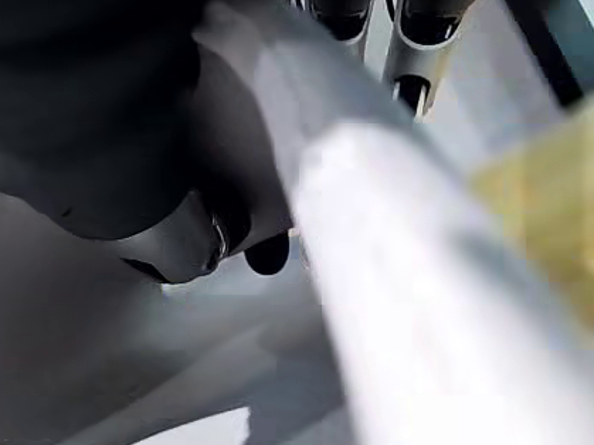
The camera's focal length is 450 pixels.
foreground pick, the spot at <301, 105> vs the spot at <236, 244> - the spot at <301, 105>
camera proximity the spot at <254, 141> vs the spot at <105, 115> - the spot at <105, 115>
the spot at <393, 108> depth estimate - 6.5 centimeters
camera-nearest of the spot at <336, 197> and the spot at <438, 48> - the spot at <336, 197>
